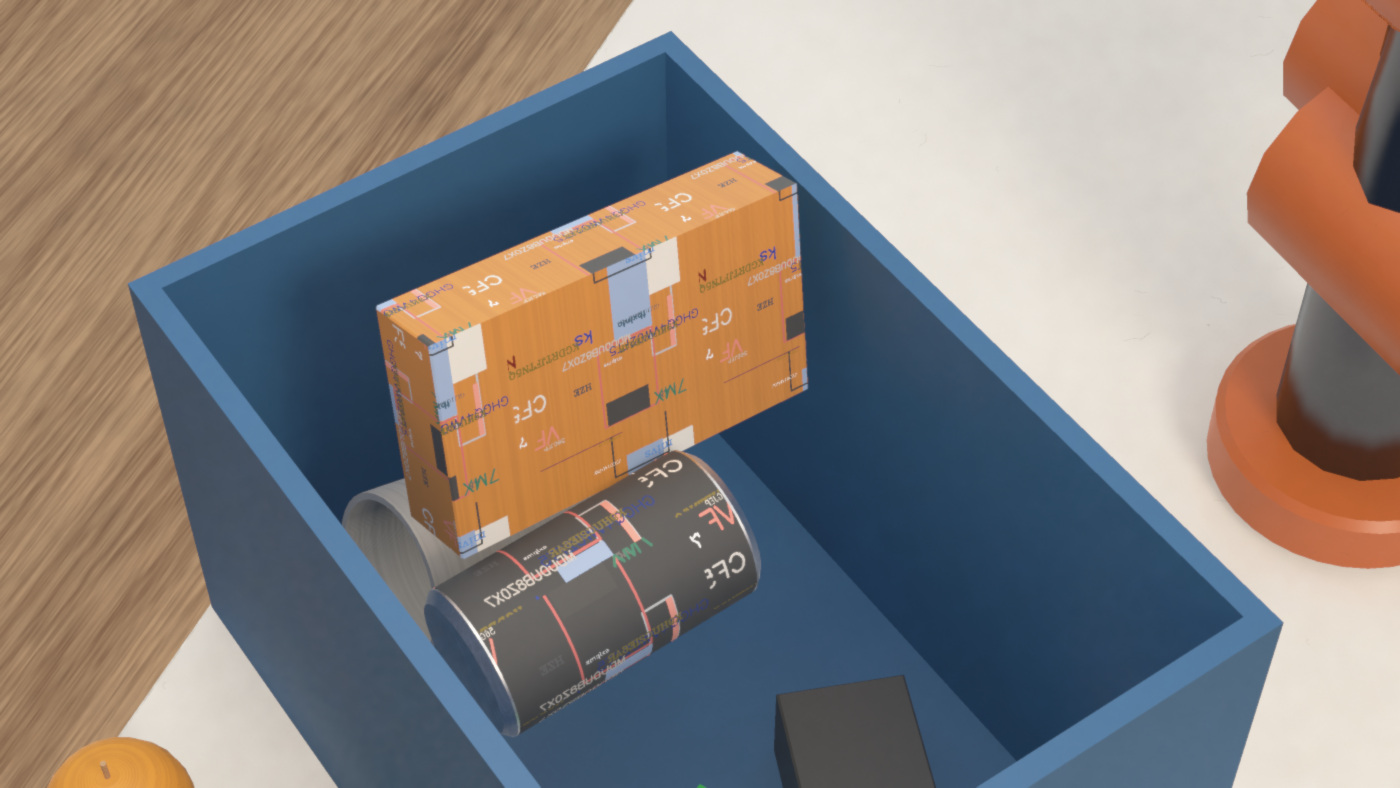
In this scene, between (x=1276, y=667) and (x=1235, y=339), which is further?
(x=1235, y=339)

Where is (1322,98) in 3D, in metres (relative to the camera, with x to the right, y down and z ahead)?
(0.267, -0.127, 1.061)

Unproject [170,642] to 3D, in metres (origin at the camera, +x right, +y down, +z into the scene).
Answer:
(-0.421, 0.198, 1.966)

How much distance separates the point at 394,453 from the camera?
113.2cm

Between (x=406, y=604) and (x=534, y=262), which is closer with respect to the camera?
(x=534, y=262)

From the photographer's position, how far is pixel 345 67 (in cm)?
240.1

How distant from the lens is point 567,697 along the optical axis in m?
0.956

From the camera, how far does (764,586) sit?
1.146m

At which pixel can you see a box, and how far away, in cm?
(595,350), 95.3 cm

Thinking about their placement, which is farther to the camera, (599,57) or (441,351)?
(599,57)

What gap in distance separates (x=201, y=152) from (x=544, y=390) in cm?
145.7

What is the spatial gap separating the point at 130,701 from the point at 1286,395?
108.6cm

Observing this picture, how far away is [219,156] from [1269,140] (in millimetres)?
1243

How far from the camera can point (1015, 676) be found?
1048 mm

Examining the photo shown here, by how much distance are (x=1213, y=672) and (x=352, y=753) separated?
0.362 metres

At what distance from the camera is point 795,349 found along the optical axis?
1.023 m

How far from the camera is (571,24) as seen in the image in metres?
2.442

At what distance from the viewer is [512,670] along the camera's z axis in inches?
36.81
